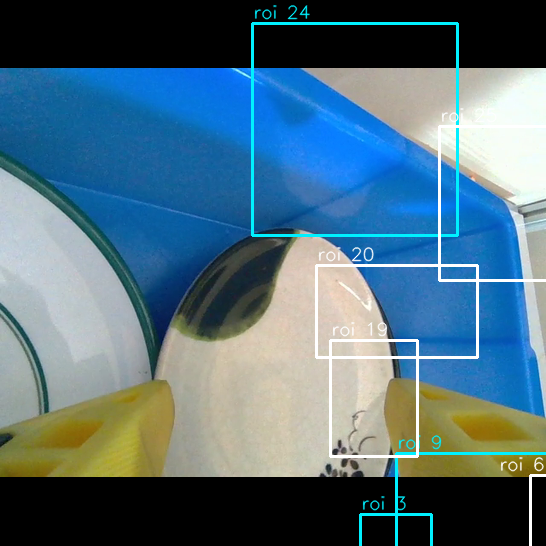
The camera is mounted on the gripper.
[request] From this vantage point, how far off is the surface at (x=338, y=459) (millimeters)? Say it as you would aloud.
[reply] One hundred seventy-six millimetres
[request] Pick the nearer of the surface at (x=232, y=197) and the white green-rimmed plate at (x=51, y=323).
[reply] The white green-rimmed plate at (x=51, y=323)
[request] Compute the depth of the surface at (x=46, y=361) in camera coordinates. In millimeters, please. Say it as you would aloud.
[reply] One hundred three millimetres
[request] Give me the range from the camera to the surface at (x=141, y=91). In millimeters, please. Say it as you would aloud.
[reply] Eighty-nine millimetres
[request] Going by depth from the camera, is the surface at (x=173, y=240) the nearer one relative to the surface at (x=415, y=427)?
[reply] No
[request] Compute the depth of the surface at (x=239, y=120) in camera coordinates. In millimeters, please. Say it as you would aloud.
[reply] One hundred one millimetres
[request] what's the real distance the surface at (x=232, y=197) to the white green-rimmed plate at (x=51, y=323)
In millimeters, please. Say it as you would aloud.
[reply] Eighty-two millimetres
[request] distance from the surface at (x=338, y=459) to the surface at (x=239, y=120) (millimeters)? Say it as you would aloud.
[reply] One hundred sixty-nine millimetres
